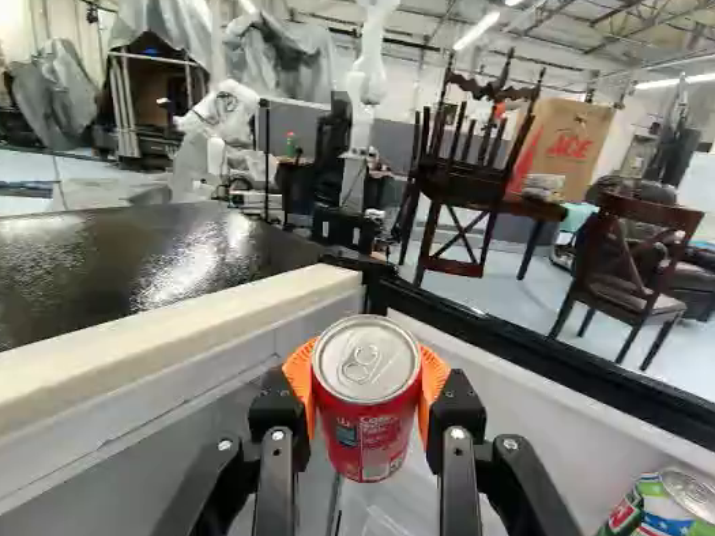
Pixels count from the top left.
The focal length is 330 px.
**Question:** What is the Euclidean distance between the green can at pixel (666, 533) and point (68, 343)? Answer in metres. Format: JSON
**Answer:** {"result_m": 0.44}

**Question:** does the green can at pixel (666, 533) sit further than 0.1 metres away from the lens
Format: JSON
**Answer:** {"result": true}

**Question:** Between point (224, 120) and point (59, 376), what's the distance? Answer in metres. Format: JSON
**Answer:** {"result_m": 2.34}

